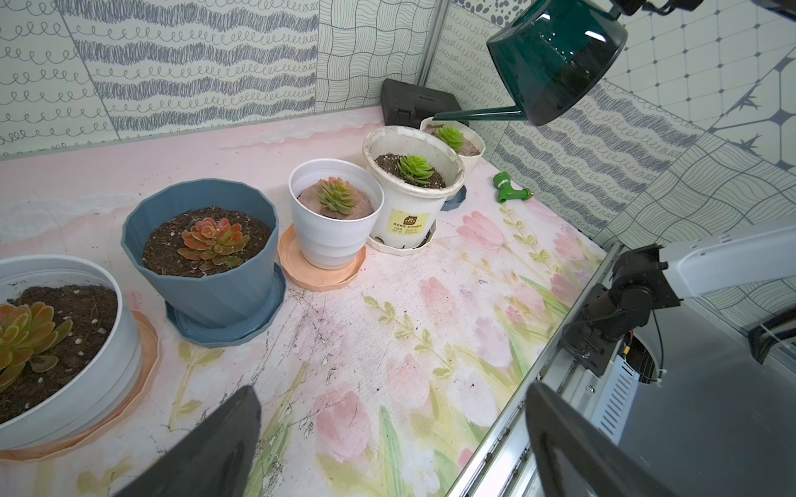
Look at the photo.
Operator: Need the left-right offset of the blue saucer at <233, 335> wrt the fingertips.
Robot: left by 0.19 m
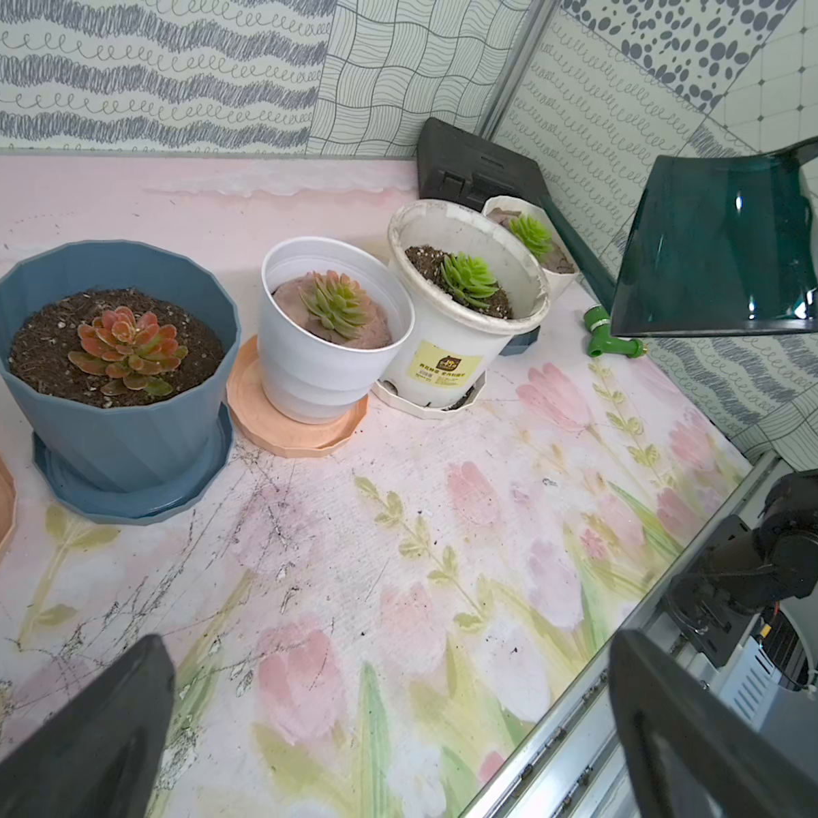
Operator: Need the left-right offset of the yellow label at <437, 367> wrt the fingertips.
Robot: right by 0.05 m
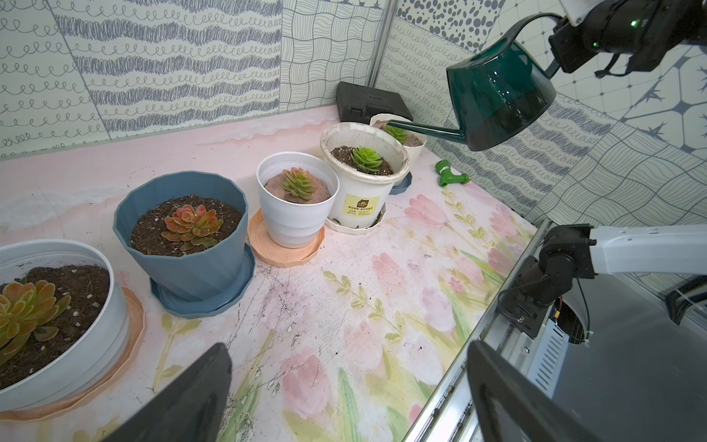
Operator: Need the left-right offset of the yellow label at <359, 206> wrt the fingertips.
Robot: right by 0.02 m
